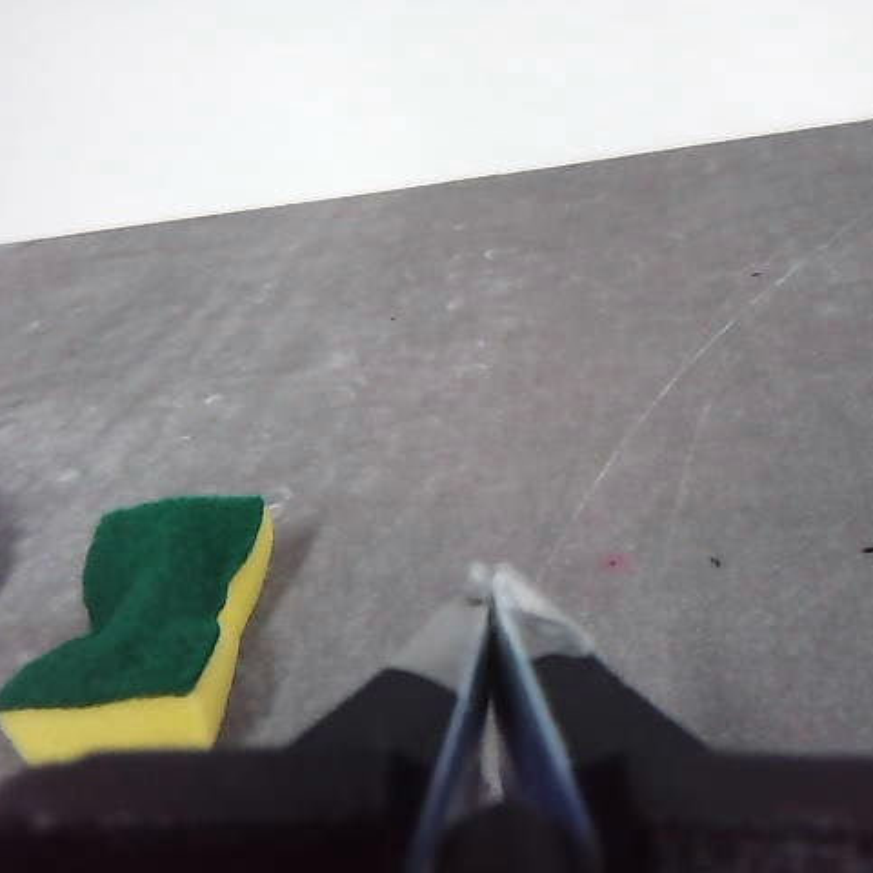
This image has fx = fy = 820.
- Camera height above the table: 8.5 inches
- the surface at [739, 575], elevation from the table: 0.0 inches
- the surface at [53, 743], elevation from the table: 0.7 inches
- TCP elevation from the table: 4.8 inches
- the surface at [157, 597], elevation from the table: 1.2 inches
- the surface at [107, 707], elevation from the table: 1.1 inches
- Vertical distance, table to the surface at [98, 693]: 1.2 inches
